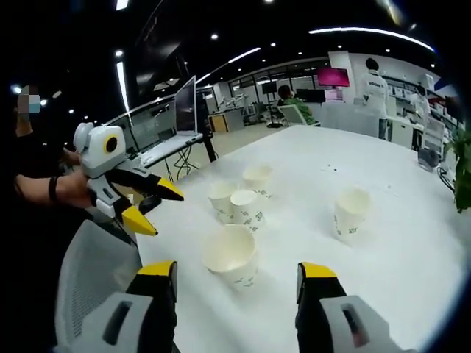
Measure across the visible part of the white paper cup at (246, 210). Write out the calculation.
True span ~ 5.0 cm
Edges: (234, 213), (260, 208)
Span in pixels = sqrt((260 - 234)**2 + (213 - 208)**2) = 26 px
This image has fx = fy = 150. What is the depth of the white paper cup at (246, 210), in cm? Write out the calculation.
Depth = focal length * true span / span in pixels = 150 * 5.0 / 26 = 28.8 cm
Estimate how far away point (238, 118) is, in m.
4.638
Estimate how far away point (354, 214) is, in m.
0.188
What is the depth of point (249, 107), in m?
4.818
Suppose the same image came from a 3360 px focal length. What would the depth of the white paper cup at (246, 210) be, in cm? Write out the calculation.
Depth = focal length * true span / span in pixels = 3360 * 5.0 / 26 = 646.2 cm
